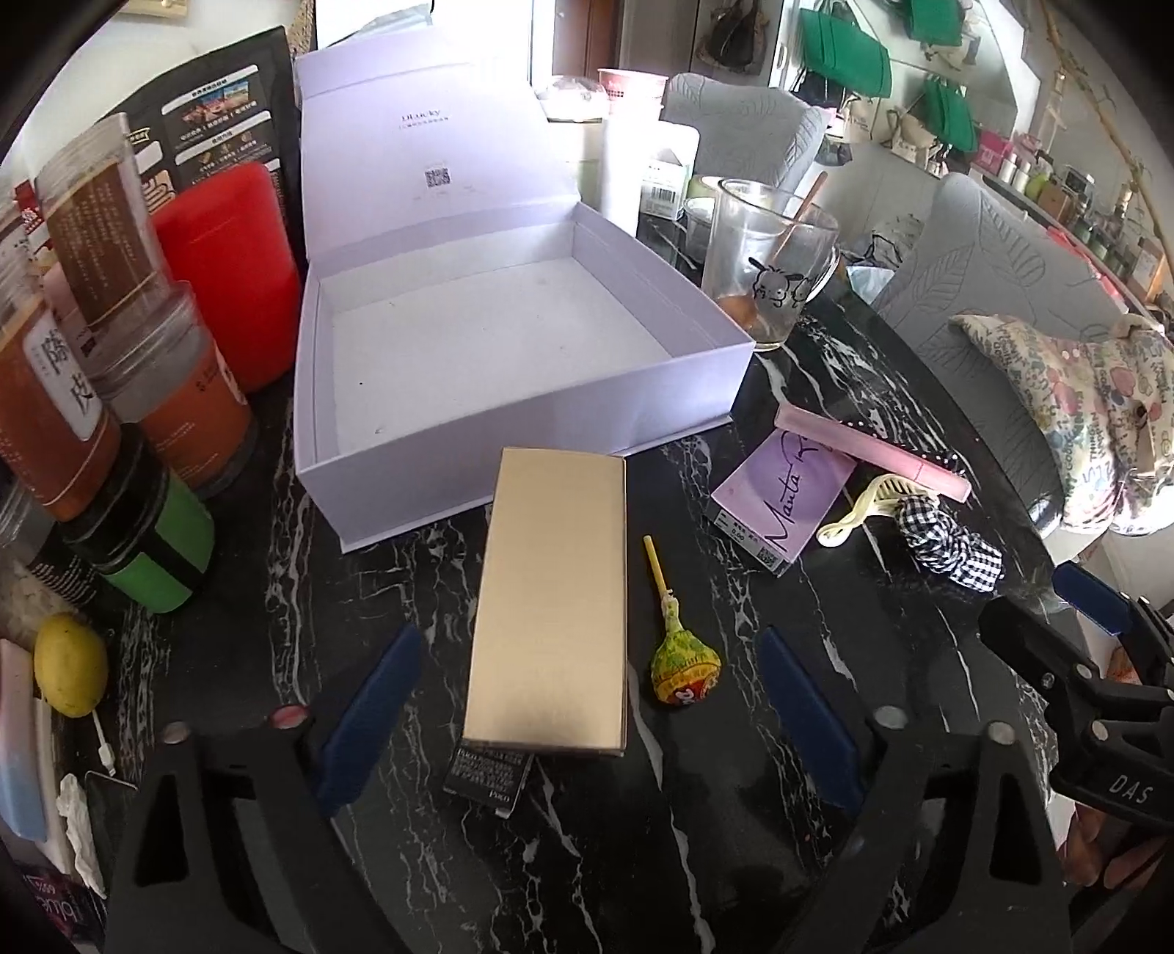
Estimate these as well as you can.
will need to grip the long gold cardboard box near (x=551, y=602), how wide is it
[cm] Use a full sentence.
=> In reality, the long gold cardboard box near (x=551, y=602) is 4.4 centimeters wide.
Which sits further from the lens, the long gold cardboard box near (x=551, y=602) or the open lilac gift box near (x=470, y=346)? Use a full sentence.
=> Of the open lilac gift box near (x=470, y=346) and the long gold cardboard box near (x=551, y=602), the one with the larger depth is the open lilac gift box.
